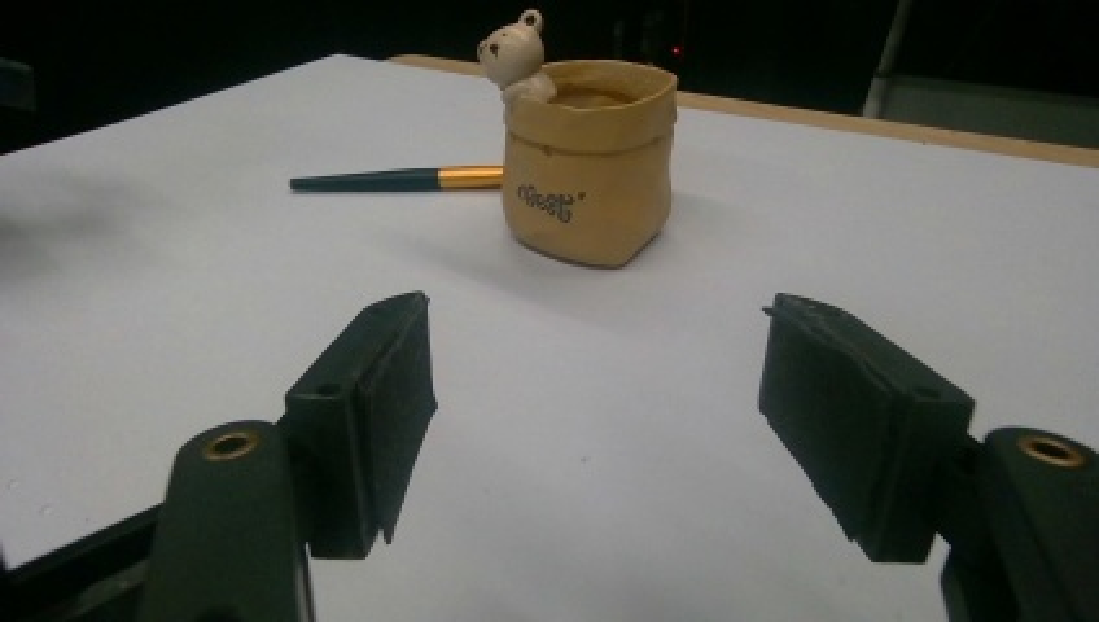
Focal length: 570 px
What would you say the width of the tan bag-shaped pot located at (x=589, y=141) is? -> 7.3 cm
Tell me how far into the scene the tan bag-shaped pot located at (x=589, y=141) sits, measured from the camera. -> 23.1 cm
